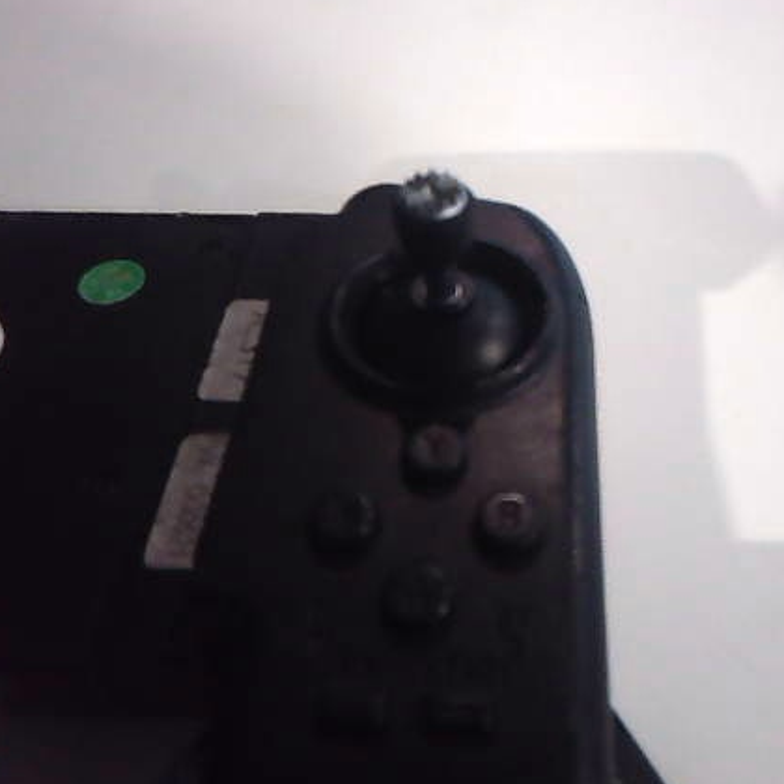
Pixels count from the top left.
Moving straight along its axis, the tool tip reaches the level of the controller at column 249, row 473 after 12 mm.
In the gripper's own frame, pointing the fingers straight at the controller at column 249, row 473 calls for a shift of 19 mm to the left and 24 mm up.
